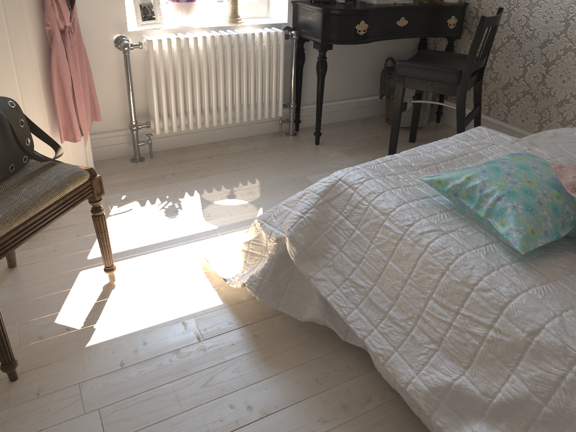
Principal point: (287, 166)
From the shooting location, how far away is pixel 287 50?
309cm

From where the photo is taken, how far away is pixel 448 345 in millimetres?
1124

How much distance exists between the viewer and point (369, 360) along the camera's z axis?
1.51 m

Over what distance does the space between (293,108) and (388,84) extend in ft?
2.15

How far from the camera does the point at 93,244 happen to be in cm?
203

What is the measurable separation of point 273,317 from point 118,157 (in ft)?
5.15

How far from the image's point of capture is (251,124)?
3160 millimetres

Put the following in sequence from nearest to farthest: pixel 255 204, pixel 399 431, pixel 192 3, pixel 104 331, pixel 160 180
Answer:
pixel 399 431
pixel 104 331
pixel 255 204
pixel 160 180
pixel 192 3

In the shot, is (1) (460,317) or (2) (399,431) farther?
(2) (399,431)

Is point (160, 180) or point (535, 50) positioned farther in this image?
point (535, 50)

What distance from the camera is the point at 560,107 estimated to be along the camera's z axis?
2.76 metres

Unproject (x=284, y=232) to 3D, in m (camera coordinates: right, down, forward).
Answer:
(-0.01, 0.20, 1.53)

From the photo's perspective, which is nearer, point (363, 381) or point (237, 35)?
point (363, 381)

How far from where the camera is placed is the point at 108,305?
170 centimetres

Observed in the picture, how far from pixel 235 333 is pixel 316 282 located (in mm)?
364

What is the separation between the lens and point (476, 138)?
5.79 feet

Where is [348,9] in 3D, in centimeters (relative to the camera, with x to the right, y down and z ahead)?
(33, -85, 270)

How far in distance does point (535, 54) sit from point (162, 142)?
221 centimetres

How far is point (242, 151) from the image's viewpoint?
2.96 m

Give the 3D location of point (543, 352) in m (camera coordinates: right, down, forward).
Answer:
(0.49, 0.36, 0.96)

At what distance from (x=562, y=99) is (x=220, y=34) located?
192 centimetres

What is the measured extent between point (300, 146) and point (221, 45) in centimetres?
78

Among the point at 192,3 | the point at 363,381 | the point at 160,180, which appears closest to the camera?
the point at 363,381
